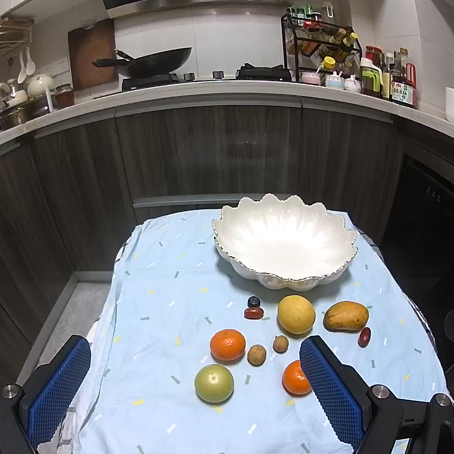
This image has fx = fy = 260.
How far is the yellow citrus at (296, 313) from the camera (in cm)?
36.1
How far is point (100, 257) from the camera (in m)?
1.095
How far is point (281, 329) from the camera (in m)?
0.368
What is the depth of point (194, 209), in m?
0.887
